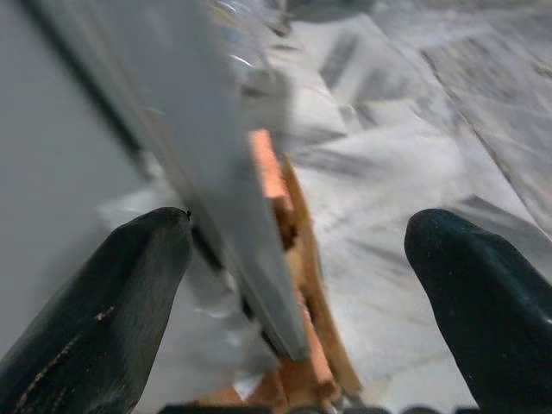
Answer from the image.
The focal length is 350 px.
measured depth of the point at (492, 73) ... 112.5 centimetres
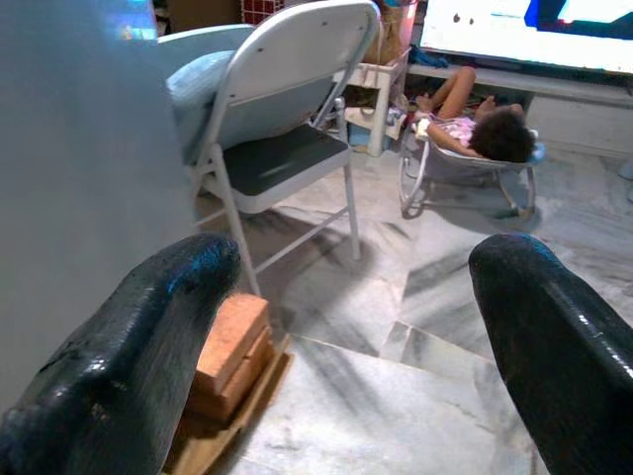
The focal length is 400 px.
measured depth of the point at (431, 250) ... 126.6 centimetres
